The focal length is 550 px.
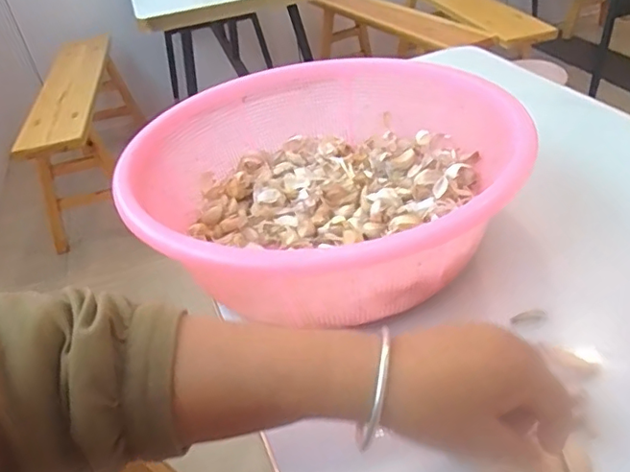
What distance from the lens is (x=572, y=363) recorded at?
0.423m

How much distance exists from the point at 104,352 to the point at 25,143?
161.5 cm

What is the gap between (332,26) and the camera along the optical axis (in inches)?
104.21

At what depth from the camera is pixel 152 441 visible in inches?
12.53

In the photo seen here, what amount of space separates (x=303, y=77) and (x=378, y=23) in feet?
5.488

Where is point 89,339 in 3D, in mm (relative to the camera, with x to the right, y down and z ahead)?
(-120, 55, 297)

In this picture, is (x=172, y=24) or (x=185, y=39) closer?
(x=172, y=24)

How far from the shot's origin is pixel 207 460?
4.087ft

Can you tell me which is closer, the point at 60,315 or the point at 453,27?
the point at 60,315

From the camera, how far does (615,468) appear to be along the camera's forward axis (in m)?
0.357

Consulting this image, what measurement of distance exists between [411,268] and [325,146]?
0.279 meters

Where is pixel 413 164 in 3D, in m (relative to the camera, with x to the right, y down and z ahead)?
(0.111, -0.080, 0.617)

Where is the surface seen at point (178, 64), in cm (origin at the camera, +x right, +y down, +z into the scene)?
(-54.8, -68.8, 223.2)

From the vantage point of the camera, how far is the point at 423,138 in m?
0.635

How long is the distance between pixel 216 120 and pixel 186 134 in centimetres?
4.4

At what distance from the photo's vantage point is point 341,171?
63.8cm

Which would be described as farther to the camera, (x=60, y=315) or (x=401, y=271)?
(x=401, y=271)

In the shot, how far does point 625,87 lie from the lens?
2.301 m

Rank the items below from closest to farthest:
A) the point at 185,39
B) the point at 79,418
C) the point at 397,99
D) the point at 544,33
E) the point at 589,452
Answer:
the point at 79,418
the point at 589,452
the point at 397,99
the point at 544,33
the point at 185,39

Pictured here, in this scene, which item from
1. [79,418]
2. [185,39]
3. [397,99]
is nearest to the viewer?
[79,418]

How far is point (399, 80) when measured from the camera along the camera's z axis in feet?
2.145

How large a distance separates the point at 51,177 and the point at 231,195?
1.254 meters

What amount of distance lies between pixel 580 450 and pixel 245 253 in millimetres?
264
